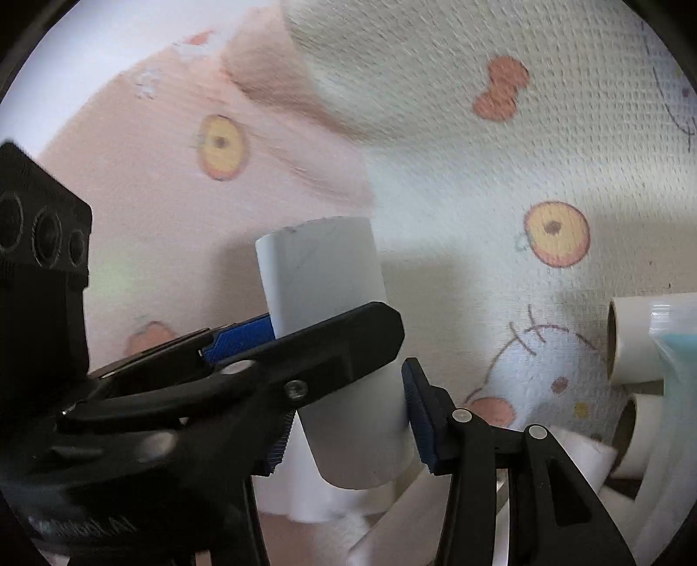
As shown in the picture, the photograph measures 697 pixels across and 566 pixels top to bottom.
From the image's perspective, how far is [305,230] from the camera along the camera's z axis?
0.085 meters

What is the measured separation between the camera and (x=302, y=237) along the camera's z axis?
85 mm

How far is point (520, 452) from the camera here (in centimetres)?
6.2

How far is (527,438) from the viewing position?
0.063 metres

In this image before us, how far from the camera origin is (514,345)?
15.0 cm

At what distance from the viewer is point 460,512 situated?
4.1 cm

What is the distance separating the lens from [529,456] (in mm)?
56
